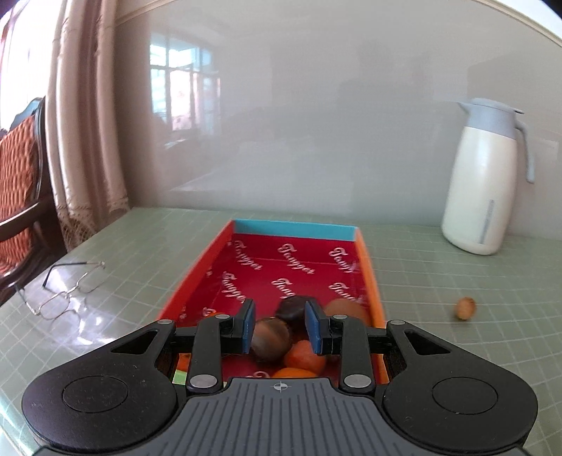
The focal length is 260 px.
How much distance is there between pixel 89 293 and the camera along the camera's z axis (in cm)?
28.0

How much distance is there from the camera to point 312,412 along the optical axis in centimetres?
5.0

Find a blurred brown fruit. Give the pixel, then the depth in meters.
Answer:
[270, 339], 0.203 meters

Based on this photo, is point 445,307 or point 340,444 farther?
point 445,307

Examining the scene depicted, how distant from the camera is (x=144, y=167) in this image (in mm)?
585

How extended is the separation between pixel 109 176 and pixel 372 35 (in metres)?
0.658

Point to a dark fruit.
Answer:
[293,312]

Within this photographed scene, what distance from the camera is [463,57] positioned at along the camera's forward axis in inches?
12.67

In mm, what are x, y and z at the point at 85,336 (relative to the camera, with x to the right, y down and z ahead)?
(-213, 103, 214)

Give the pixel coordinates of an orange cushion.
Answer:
(18, 182)

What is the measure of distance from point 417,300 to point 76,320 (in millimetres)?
411

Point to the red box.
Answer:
[295,230]

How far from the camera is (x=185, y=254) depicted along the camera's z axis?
0.379 metres

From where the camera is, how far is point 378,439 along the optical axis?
0.130 ft

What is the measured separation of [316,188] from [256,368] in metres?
0.395

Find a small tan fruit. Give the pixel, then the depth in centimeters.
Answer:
[466,308], 23.3 centimeters

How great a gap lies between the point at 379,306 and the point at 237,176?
43.9 centimetres

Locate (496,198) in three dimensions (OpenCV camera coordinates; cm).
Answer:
(34.9, -7.1, 31.4)

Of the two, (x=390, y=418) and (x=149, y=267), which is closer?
(x=390, y=418)

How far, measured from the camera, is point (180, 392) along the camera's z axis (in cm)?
5.7

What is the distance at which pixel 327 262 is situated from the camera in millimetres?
355

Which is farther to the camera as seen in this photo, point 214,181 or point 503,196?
point 214,181
